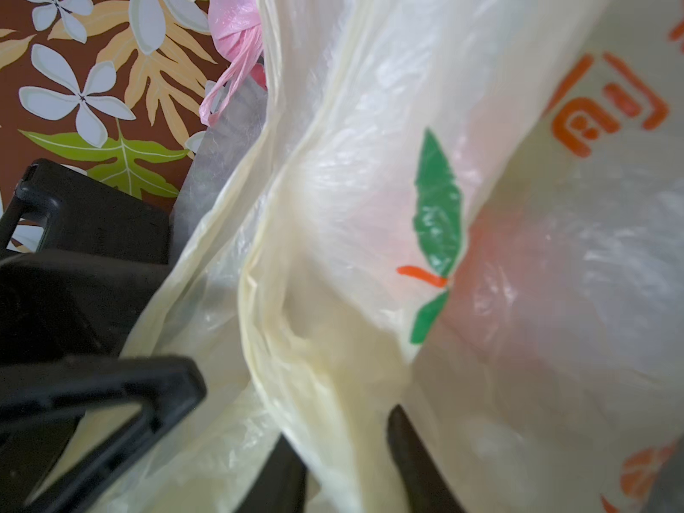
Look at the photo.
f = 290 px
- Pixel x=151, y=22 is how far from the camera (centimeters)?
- 55.9 centimeters
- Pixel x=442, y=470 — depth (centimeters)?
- 11.7 centimeters
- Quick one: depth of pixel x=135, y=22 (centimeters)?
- 54.2 centimeters
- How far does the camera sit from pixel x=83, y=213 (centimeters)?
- 42.3 centimeters
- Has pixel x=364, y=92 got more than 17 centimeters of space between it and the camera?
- No
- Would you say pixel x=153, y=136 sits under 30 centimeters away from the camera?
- No
